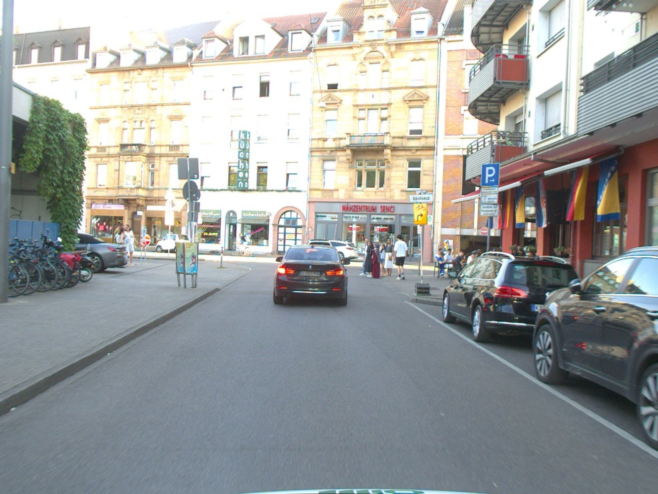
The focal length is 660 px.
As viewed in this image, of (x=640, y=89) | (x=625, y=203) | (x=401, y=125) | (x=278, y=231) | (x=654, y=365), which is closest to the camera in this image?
(x=654, y=365)

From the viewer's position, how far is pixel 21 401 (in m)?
6.16

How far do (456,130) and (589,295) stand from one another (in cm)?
4524

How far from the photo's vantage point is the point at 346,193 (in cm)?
5435

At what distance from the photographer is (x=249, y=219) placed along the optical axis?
57.5m

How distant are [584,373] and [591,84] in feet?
32.0

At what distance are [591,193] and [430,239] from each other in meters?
33.0

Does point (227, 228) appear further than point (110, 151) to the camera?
No

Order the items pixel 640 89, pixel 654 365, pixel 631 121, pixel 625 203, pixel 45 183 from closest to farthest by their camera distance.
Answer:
pixel 654 365 < pixel 640 89 < pixel 631 121 < pixel 625 203 < pixel 45 183

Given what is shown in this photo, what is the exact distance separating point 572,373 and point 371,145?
45781 mm

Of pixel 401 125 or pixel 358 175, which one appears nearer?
pixel 401 125

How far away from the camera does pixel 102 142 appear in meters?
63.9

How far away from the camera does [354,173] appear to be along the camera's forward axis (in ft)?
178

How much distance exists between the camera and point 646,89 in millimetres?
12444

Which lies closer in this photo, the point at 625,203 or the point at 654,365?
the point at 654,365

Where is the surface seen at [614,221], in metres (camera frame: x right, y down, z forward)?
(7.52, -0.63, 17.44)

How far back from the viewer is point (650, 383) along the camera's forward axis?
5717 mm

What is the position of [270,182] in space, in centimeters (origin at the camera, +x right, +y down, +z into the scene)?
(-501, -529, 5690)

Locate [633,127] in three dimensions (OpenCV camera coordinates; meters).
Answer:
(6.56, -2.45, 14.22)

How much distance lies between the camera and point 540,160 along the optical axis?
19.0 metres

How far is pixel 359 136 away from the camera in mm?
53068

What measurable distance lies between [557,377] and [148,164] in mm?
57780

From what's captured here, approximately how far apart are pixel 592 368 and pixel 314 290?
8.76 m
